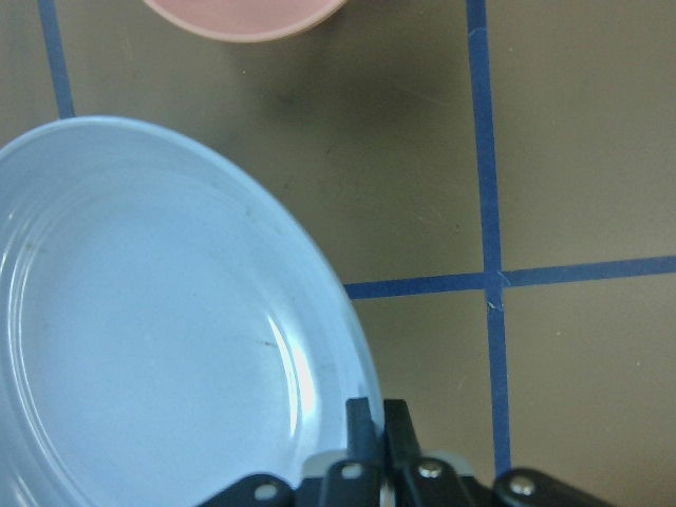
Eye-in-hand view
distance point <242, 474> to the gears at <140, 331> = not in this picture
depth to the pink bowl = 0.245m
